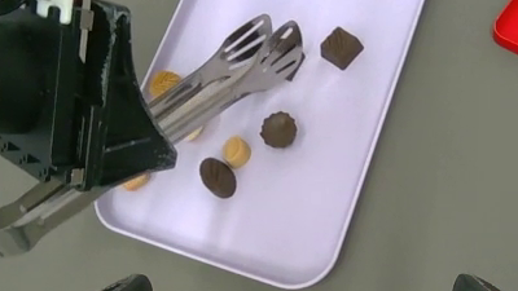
Operator: If the goal is clearance from the small caramel round at (237, 150), is the correct sideways move for the gripper right or left?
(A) right (B) left
Robot: (A)
Operator: From the camera's view, is the gripper positioned to the right of the tray at (277, 234)?
(A) Yes (B) No
Robot: (A)
Operator: Image-space vertical direction needed to move the small caramel round at (237, 150) onto the tray at (277, 234): up or down?
(A) down (B) up
Robot: (A)
